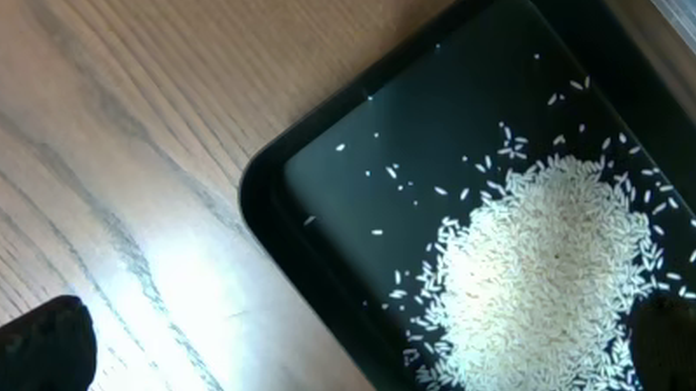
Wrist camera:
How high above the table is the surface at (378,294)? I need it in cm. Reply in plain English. Its height is 0.0 cm.
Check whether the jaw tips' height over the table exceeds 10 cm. Yes
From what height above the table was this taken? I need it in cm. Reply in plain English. It's 28.7 cm up.
